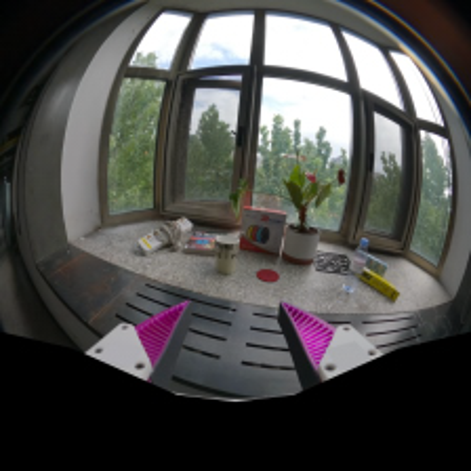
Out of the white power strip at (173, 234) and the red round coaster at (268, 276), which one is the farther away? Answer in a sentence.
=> Comparing the red round coaster at (268, 276) and the white power strip at (173, 234), the more distant object is the white power strip.
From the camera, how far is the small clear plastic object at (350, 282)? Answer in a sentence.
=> Measured from the camera, the small clear plastic object at (350, 282) is 0.597 m away.
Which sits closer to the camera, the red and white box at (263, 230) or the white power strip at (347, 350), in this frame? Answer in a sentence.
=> For the red and white box at (263, 230) versus the white power strip at (347, 350), closer to the camera is the white power strip.
